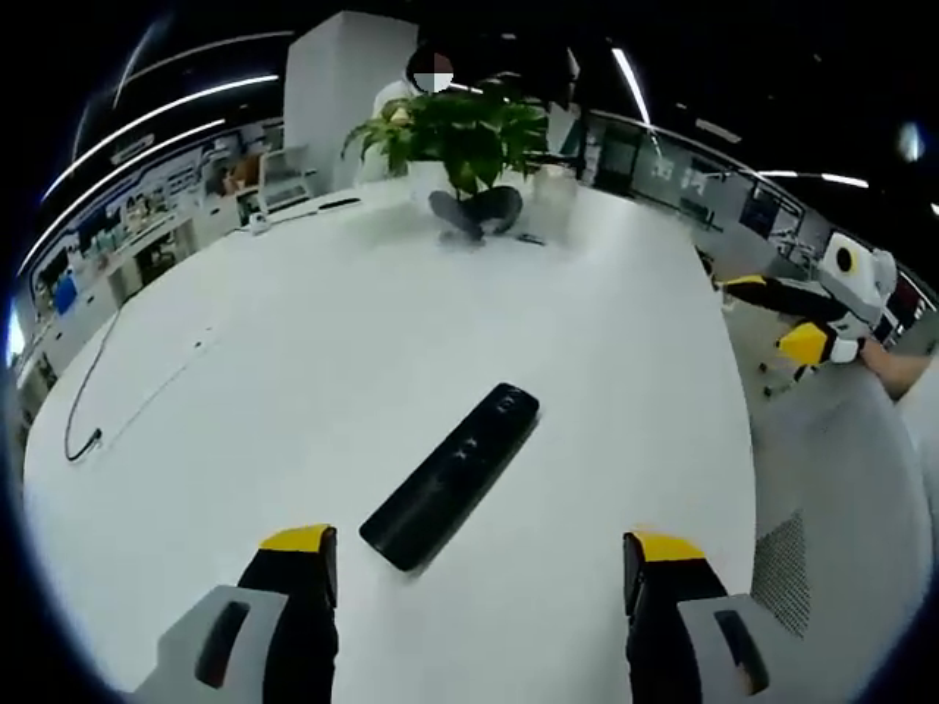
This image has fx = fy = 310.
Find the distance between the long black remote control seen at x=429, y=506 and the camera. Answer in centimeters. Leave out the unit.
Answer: 16.3
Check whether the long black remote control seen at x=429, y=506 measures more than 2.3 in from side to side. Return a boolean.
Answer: false
